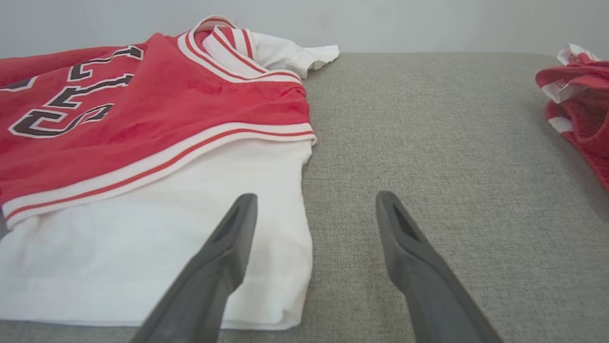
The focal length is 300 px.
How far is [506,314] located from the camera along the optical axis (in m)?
0.113

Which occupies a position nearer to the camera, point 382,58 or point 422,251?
point 422,251

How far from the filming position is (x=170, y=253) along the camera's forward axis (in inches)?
5.57

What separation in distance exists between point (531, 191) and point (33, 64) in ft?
1.377

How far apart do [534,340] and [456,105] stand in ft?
0.601

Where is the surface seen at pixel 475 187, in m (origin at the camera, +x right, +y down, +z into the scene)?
(0.100, 0.009, 0.165)

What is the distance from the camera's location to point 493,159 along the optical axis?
0.183 m

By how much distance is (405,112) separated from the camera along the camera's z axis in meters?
0.229

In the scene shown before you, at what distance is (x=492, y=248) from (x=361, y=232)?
64mm

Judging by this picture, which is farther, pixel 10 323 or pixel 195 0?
pixel 195 0

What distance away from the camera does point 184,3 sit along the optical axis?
1.667 feet

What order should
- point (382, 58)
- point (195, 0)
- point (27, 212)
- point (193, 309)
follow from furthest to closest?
point (195, 0) > point (382, 58) > point (27, 212) > point (193, 309)

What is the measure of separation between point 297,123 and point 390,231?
4.98 inches

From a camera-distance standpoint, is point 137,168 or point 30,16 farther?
point 30,16

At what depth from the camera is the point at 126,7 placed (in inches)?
20.24

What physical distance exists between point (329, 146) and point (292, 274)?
10.0cm

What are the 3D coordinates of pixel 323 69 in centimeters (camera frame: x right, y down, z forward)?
(2.0, -10.2, 30.7)

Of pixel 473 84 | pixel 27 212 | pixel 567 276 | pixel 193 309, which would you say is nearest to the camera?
pixel 193 309

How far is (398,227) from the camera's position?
0.091 meters

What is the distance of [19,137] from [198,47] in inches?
5.78

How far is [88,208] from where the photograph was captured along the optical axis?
0.514 feet

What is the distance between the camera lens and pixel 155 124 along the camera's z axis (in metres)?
0.196

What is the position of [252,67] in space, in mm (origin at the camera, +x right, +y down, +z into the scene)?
(-44, -88, 265)
